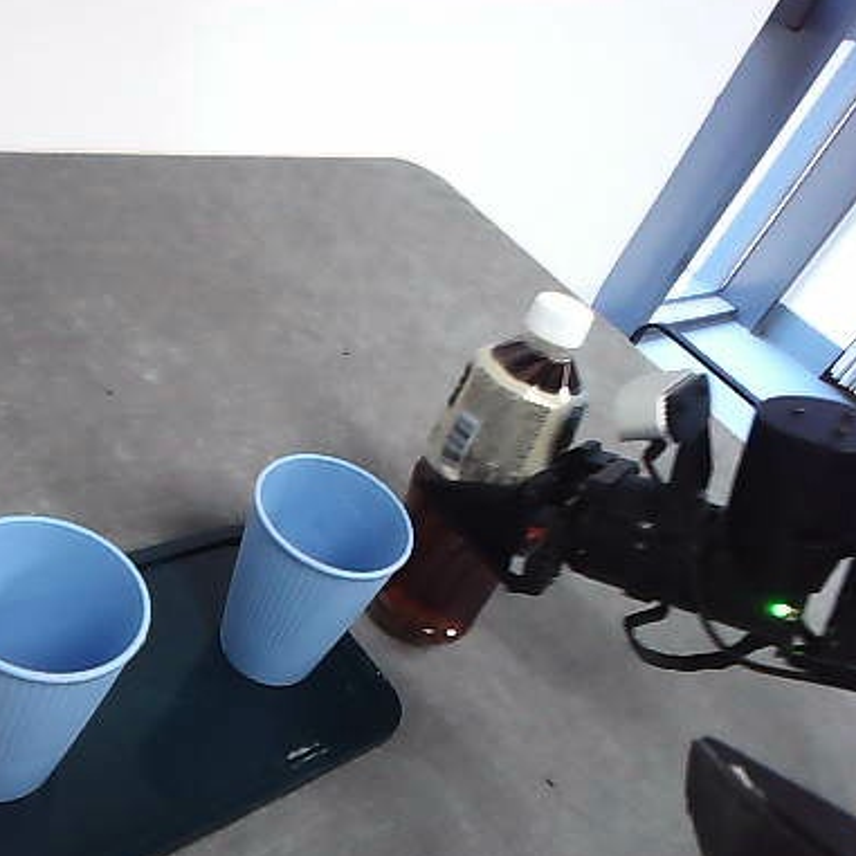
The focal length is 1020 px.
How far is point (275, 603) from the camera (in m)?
0.496
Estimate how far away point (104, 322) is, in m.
0.727
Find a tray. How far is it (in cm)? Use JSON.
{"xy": [189, 747], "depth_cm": 50.1}
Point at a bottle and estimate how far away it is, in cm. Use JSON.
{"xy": [513, 410], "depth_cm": 49.7}
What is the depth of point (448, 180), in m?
1.204
